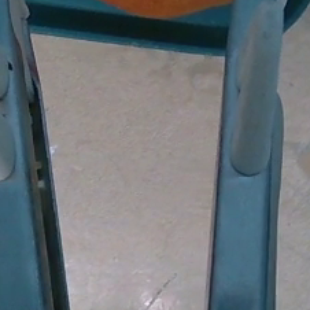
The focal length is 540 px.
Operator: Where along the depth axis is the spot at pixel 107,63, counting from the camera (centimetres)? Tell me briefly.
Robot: Roughly 20.3 centimeters.
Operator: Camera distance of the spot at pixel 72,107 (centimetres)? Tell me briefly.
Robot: Depth: 20.5 centimeters.
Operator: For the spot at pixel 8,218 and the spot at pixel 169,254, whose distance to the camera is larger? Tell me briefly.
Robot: The spot at pixel 169,254.
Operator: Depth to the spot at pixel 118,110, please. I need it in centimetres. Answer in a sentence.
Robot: It's roughly 20.7 centimeters from the lens.
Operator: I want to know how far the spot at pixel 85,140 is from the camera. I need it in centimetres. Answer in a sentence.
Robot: The depth is 20.8 centimeters.
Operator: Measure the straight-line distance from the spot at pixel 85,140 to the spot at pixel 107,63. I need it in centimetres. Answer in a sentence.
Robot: I get 3.0 centimeters.
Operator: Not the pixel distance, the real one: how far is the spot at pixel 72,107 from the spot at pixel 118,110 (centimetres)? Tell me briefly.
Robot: 1.8 centimeters or so.
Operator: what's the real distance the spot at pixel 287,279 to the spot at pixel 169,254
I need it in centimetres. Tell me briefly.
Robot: Close to 5.4 centimeters.
